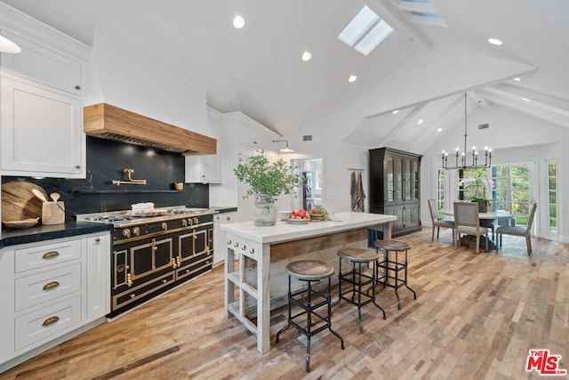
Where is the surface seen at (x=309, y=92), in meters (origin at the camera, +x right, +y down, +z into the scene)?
(0.48, -1.82, 4.60)

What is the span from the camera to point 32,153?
2.08m

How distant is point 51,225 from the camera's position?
7.41ft

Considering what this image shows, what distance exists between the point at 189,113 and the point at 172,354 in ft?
9.43

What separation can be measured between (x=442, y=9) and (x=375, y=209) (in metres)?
4.41

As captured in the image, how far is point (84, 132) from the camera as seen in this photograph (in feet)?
8.02

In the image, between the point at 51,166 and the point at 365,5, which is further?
the point at 365,5

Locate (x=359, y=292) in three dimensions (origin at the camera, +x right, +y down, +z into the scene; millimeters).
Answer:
(714, 971, 2322)

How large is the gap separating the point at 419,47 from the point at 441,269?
3.59 m

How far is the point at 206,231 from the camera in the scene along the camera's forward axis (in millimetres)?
3582

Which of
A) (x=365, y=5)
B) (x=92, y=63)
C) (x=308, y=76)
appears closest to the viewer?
(x=92, y=63)

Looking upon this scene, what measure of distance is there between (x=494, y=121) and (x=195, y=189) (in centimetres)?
783

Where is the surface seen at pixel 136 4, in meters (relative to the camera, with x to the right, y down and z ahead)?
(-1.49, -1.86, 2.45)

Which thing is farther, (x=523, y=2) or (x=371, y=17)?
(x=371, y=17)

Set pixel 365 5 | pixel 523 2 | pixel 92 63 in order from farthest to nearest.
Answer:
pixel 365 5
pixel 92 63
pixel 523 2

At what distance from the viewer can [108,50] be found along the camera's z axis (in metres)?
2.50

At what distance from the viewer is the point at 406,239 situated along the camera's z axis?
5.98m

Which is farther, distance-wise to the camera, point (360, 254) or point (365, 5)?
point (365, 5)

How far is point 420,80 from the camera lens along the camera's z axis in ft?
14.5

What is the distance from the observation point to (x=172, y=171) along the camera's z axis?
3812 millimetres

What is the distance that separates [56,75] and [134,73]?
701 mm

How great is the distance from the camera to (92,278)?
2186 millimetres

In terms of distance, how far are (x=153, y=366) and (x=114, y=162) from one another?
2.32 metres
